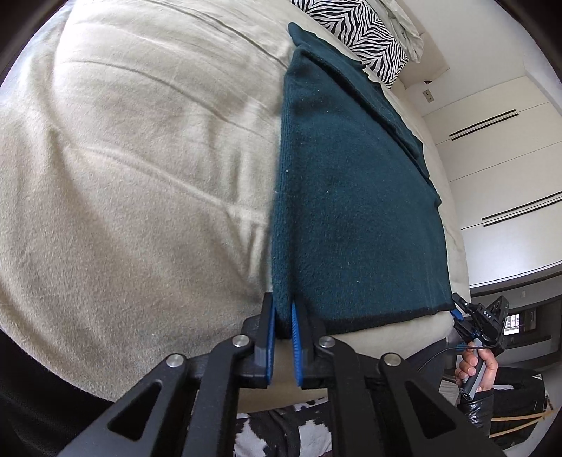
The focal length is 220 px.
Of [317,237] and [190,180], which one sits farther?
[317,237]

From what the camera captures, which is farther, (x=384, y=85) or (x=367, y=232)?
(x=384, y=85)

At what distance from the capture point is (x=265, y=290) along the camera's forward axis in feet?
0.362

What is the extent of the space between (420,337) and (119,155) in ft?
1.156

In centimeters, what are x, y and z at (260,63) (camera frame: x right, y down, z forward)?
(-2.1, -17.9, 15.7)

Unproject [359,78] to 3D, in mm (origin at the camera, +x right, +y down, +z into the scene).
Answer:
(156, -327, 311)

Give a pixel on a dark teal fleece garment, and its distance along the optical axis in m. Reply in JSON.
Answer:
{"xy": [355, 196], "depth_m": 0.183}

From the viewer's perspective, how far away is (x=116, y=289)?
0.066 m

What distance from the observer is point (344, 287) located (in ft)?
0.471

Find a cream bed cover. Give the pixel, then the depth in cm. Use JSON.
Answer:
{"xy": [140, 175], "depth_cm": 7.9}

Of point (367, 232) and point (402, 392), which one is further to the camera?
point (367, 232)

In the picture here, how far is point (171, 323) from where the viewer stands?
7.8 cm

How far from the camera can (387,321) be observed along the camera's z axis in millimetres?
173

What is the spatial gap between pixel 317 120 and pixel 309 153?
0.190ft

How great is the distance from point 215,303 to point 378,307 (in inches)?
5.42

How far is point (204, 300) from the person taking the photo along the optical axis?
0.295 feet

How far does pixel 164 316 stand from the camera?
0.077 m

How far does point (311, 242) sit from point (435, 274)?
0.293m

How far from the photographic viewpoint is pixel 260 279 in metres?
0.110
